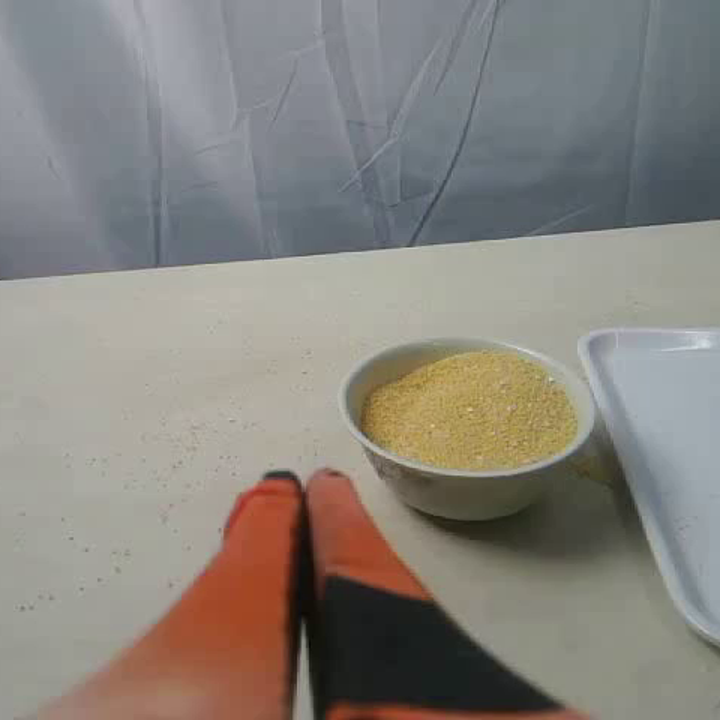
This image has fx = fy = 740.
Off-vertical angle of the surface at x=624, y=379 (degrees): 90 deg
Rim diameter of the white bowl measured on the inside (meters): 0.119 m
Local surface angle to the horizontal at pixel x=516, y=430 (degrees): 4 deg
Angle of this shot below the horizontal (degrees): 31 deg
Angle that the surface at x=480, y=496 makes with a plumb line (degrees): 18 deg
